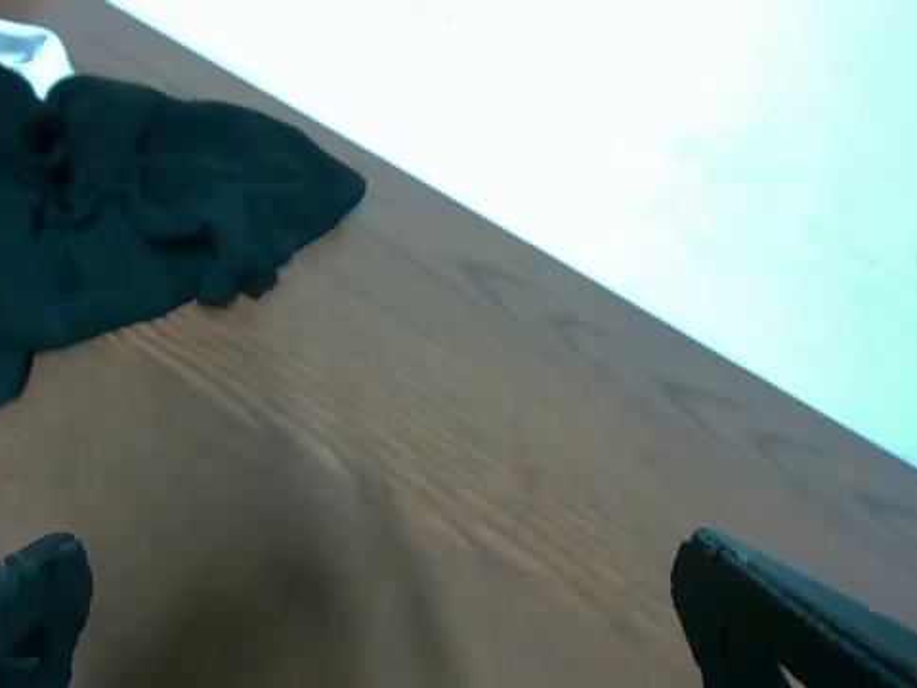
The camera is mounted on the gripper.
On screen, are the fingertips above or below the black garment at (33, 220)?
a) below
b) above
a) below
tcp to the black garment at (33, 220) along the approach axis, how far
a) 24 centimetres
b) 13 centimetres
a) 24 centimetres
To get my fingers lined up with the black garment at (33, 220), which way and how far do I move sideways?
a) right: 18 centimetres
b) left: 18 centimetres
b) left: 18 centimetres
